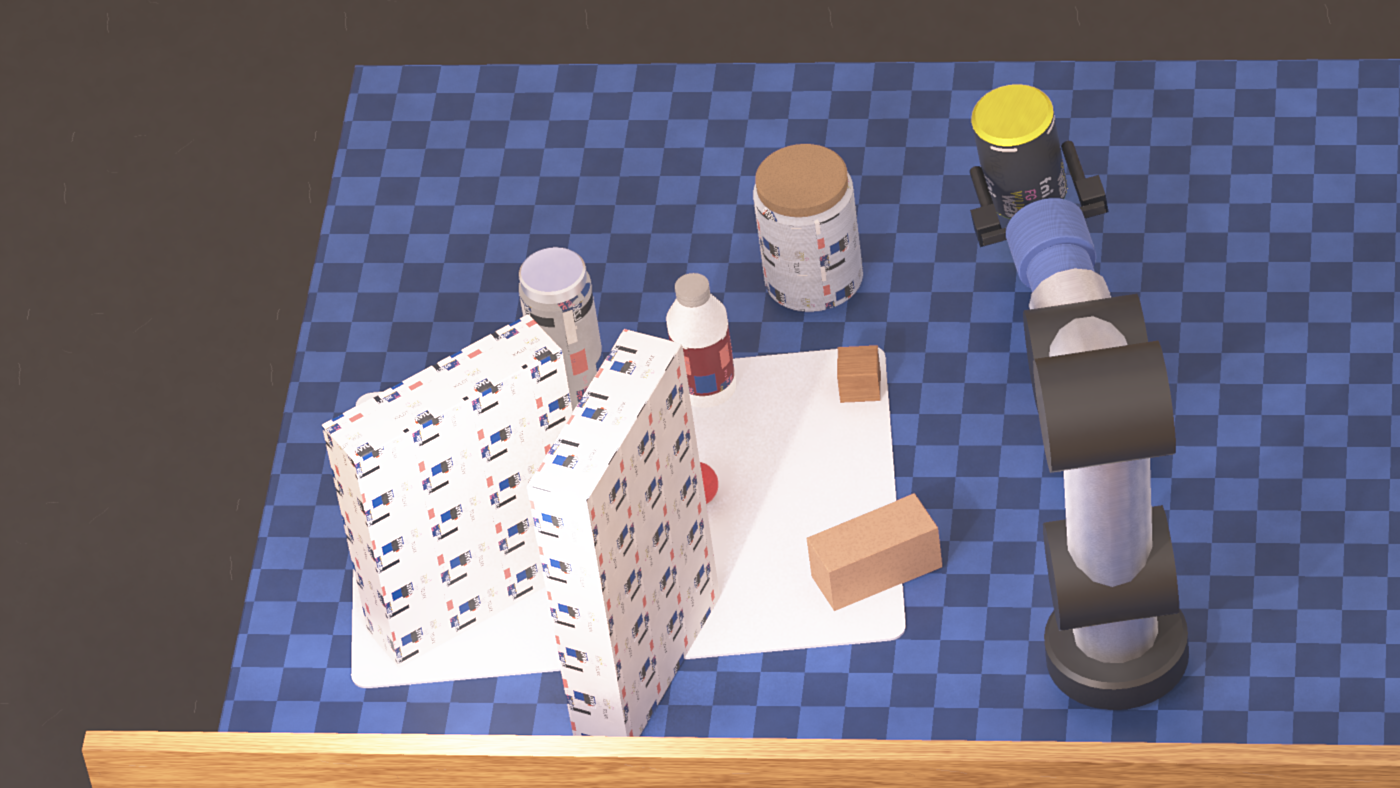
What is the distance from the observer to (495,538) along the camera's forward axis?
4858 millimetres

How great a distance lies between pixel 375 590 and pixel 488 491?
130 mm

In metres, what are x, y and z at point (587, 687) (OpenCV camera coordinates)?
(-0.094, 0.246, 4.752)

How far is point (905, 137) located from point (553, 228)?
34.0 cm

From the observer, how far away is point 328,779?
444.1 centimetres

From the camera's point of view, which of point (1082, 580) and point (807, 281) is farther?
point (807, 281)

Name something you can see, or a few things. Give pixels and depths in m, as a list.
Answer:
- box [625, 537]: 4.666 m

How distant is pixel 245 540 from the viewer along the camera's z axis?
20.516ft

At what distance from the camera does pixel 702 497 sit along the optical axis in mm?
4808

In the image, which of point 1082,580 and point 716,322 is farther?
point 716,322

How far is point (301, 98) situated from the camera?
674.0cm

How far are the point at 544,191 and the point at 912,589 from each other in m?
0.62

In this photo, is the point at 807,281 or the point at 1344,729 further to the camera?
the point at 807,281

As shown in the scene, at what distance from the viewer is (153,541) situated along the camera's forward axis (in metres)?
6.27

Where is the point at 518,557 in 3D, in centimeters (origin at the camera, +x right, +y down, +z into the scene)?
(-15.7, 14.1, 489.0)

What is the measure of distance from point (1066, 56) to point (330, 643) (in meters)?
1.99

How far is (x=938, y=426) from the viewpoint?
502.3cm

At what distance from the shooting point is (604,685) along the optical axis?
15.548 ft
